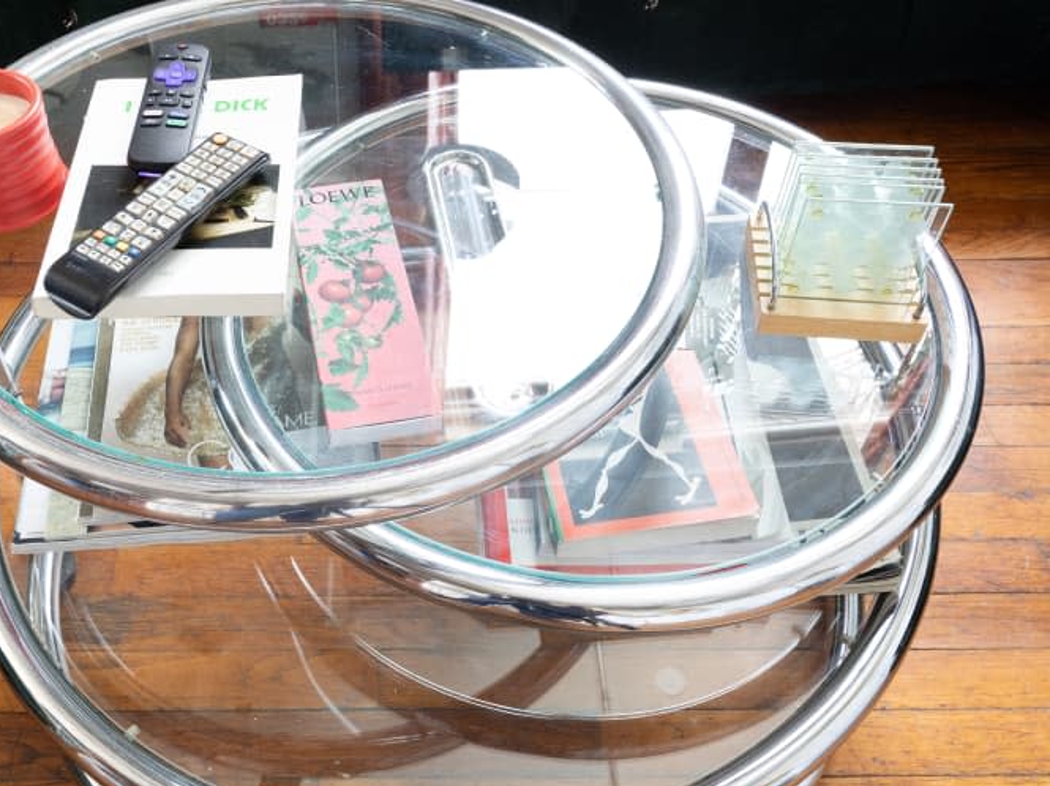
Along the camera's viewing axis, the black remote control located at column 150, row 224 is 103.0 cm out.
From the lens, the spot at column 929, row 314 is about 115.1 cm away.
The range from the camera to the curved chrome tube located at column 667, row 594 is 102.1 cm.
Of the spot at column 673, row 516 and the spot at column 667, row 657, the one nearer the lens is the spot at column 673, row 516.
